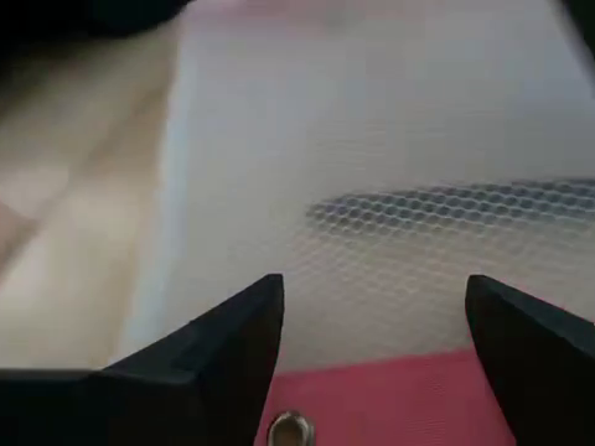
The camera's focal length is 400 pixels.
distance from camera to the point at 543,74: 16.4 centimetres
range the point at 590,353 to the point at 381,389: 6.4 centimetres
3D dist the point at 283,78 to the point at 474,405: 17.9 centimetres
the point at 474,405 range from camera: 10.4 centimetres
